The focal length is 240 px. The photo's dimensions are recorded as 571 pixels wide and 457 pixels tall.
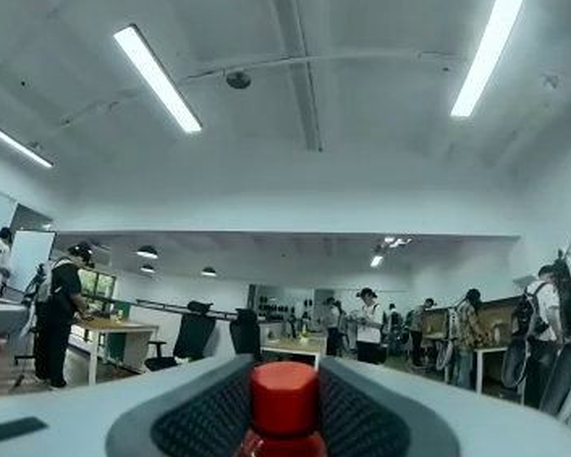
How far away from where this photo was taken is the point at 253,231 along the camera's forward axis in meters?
3.141

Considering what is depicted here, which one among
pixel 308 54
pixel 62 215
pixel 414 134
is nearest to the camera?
pixel 308 54

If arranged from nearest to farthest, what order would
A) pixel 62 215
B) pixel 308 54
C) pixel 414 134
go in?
1. pixel 308 54
2. pixel 414 134
3. pixel 62 215

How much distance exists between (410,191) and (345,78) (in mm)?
1559

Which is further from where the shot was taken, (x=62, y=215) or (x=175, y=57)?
(x=62, y=215)

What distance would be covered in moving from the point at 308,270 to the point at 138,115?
4.188 meters

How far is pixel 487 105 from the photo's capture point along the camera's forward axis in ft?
6.988

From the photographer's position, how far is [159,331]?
283.8 cm

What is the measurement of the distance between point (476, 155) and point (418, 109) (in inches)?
48.02

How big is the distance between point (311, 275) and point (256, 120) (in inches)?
128.61

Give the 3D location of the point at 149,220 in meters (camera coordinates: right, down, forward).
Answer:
(-2.130, -0.139, 3.570)

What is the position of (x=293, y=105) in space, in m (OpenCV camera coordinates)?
(0.095, -1.513, 2.840)

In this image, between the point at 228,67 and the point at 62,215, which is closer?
the point at 228,67

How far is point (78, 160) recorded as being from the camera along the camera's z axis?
4.269 m

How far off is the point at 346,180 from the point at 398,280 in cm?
281.0

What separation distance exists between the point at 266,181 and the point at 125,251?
13.815 feet

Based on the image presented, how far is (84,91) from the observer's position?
2.649m

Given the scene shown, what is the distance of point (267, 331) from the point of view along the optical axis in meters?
3.056

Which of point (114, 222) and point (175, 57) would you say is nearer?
point (175, 57)

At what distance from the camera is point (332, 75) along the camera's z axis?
7.528 ft

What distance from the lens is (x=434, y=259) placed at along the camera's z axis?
15.372ft

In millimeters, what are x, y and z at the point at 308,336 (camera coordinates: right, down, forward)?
(310, 1498, 3187)

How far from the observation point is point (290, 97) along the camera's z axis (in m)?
2.723
